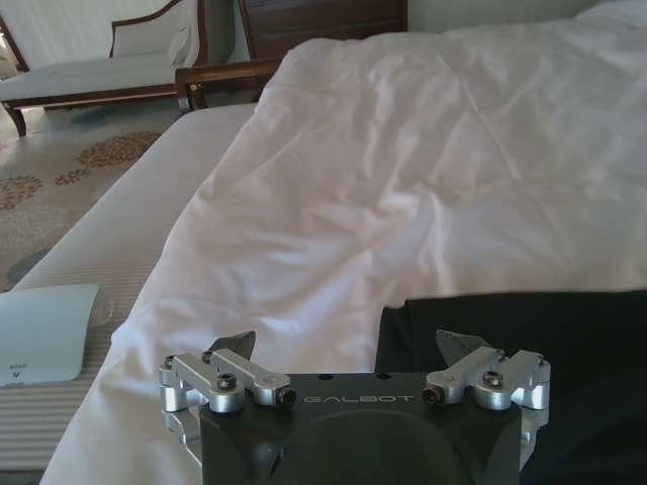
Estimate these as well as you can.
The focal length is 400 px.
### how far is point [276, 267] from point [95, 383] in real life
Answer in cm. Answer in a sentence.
Going straight from point [95, 383] to point [276, 267] covers 19.9 cm.

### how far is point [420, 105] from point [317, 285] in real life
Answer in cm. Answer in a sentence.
Going straight from point [317, 285] to point [420, 105] covers 54.8 cm.

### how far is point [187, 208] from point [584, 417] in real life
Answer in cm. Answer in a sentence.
Going straight from point [584, 417] to point [187, 208] covers 48.3 cm.

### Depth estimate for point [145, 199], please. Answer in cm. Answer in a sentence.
Measured from the camera, point [145, 199] is 100.6 cm away.

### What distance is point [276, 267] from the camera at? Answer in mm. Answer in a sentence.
The distance from the camera to point [276, 267] is 439 mm.

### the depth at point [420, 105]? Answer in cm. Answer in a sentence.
The z-distance from the camera to point [420, 105] is 81.3 cm.

